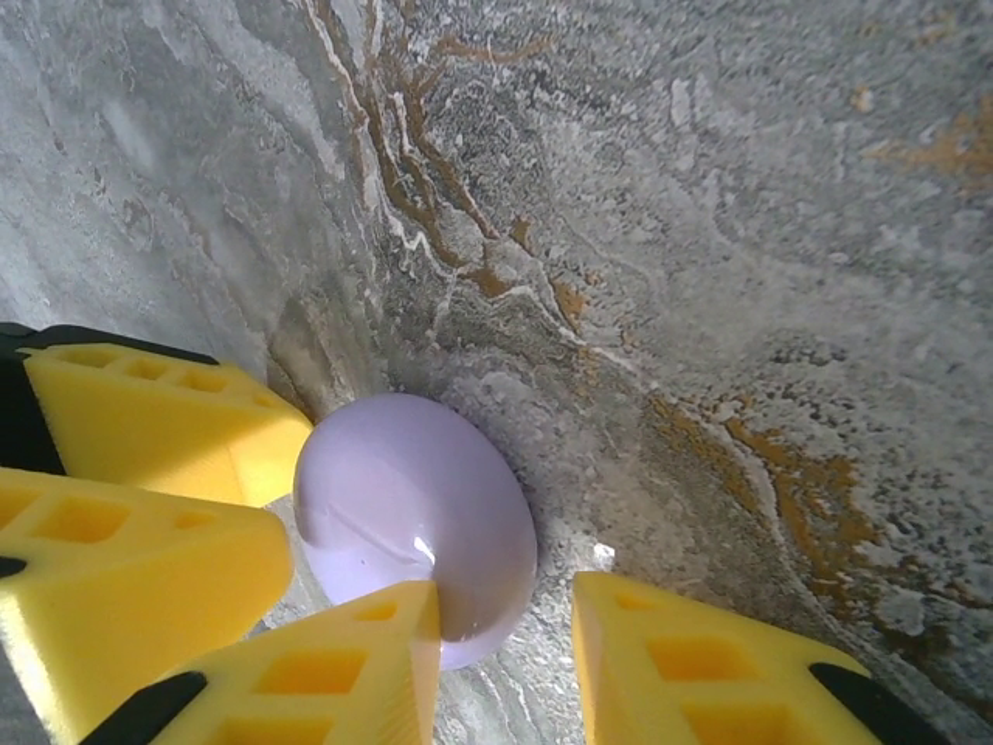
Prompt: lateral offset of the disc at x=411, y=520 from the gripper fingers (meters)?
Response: Left by 0.015 m.

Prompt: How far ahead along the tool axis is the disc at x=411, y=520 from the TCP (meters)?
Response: 0.006 m.

